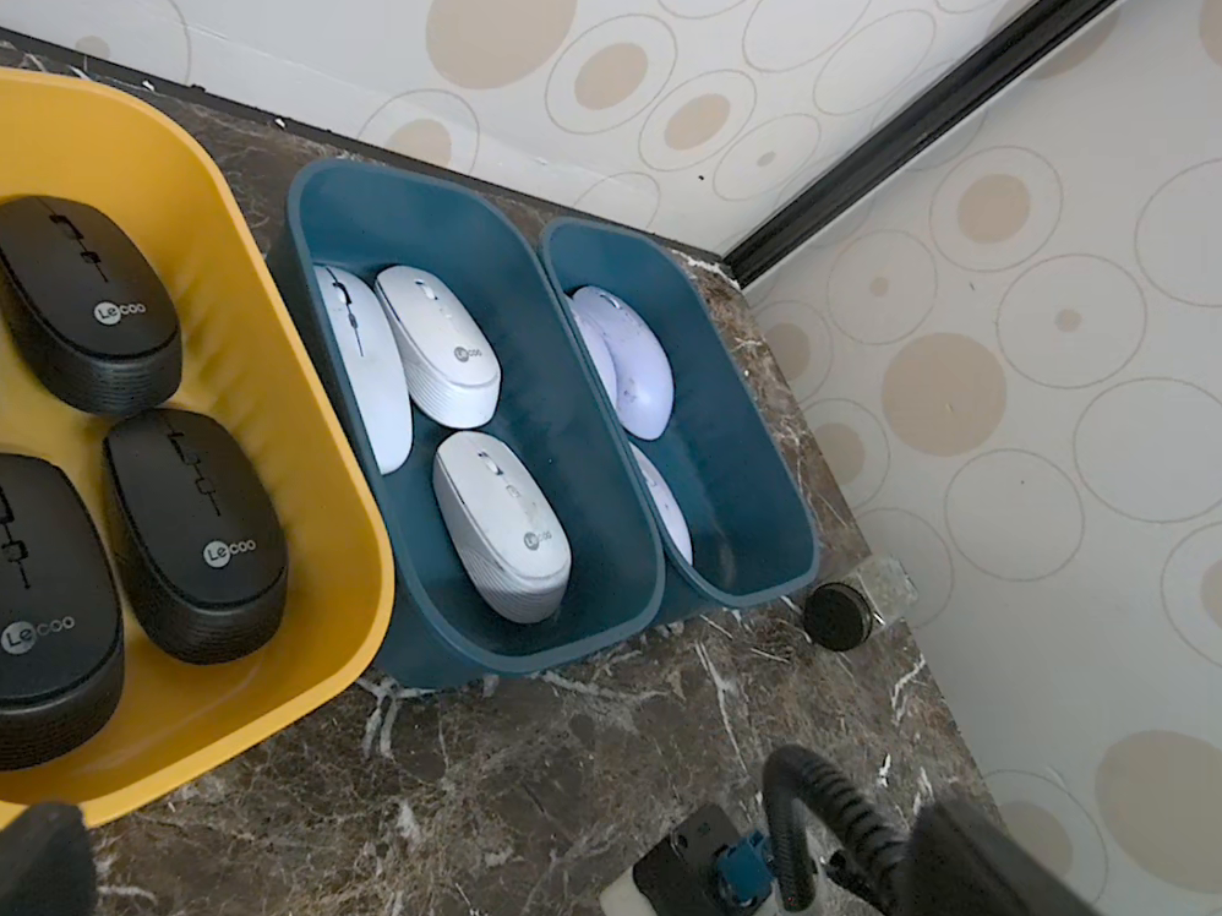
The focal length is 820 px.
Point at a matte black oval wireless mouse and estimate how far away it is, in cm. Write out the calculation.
Pixel: (89, 317)
Edges: (65, 199), (113, 417)
Apparent size = sqrt((113 - 65)^2 + (417 - 199)^2) = 223 px
Physical size: about 9.2 cm
Depth = focal length * physical size / apparent size = 820 * 9.2 / 223 = 33.8 cm
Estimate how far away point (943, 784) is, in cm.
59.7
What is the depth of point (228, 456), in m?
0.33
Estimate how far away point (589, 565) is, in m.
0.43
